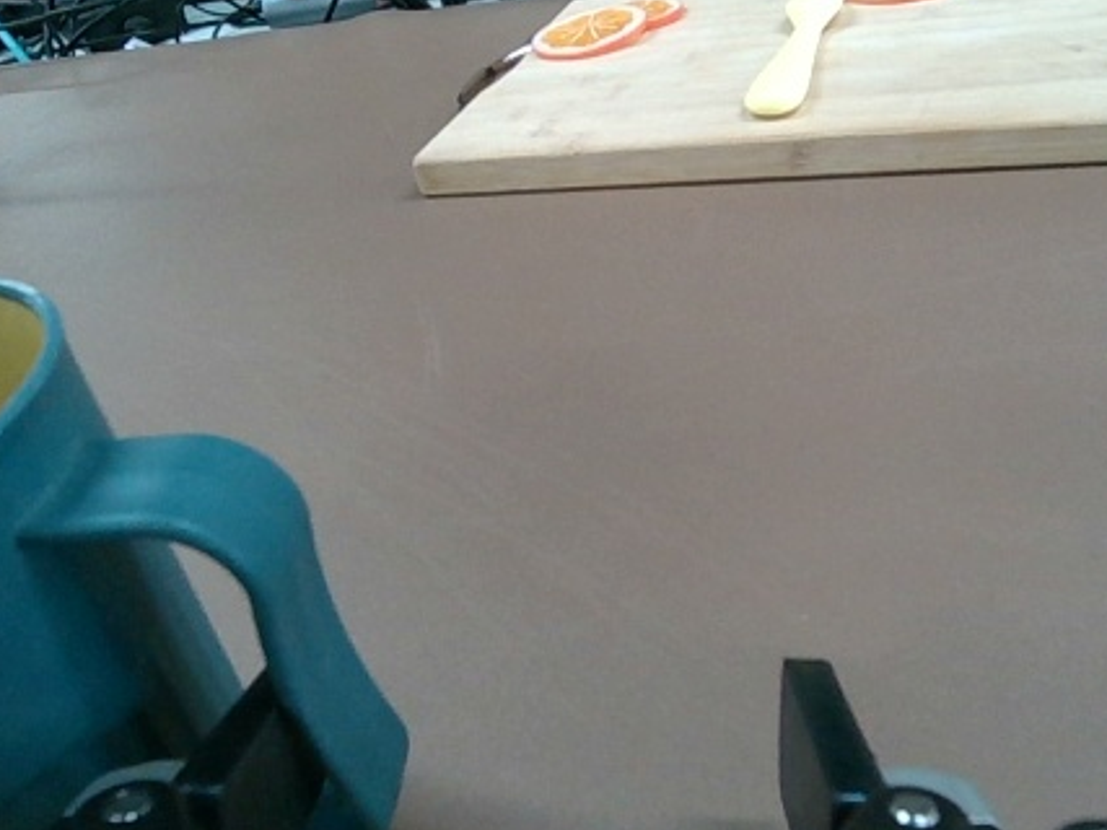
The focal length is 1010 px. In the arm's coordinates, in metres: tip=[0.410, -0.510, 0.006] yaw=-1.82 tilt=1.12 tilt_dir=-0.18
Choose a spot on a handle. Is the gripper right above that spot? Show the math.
Handle: pixel (208, 496)
Where the gripper would land: (567, 793)
Gap right in the image ≈ -0.028 m
Gap up in the image ≈ -0.013 m (measured parallel to the ground, though from here the point appears above the landing spot)
Image right, in the arm's axes = (cos(yaw), sin(yaw)) = (cos(-1.82), sin(-1.82)) = (-0.247, -0.969)
Image up, in the arm's axes = (-sin(yaw), cos(yaw)) = (0.969, -0.247)
Move = gap right · image right + gap up · image up = -0.028 · (-0.247, -0.969) + (-0.013) · (0.969, -0.247) = (-0.006, 0.030) m
Goal = tip + move = (0.410, -0.510) + (-0.006, 0.030) = (0.404, -0.480) m
Length of the move = √((-0.006)² + 0.030²) = 0.031 m
Lined up (within 0.02 m)? 0.031 ≥ 0.02, so no
